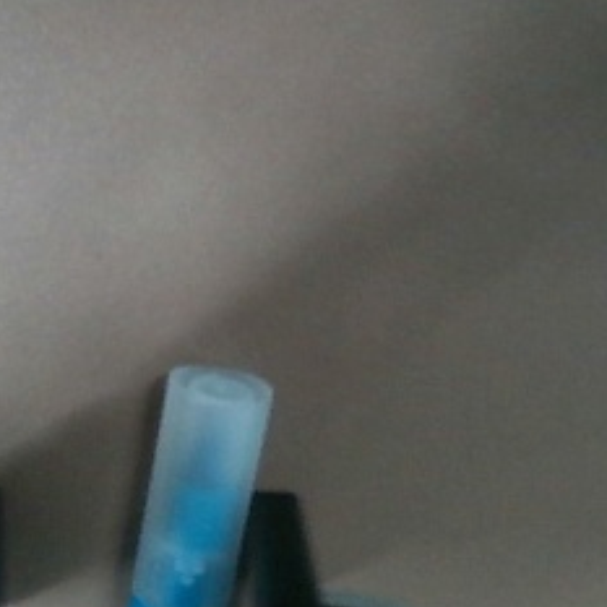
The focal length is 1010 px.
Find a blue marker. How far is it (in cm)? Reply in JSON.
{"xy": [214, 415], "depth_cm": 14.5}
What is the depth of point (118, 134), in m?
0.15
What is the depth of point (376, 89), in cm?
14.7
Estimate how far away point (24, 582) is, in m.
0.16
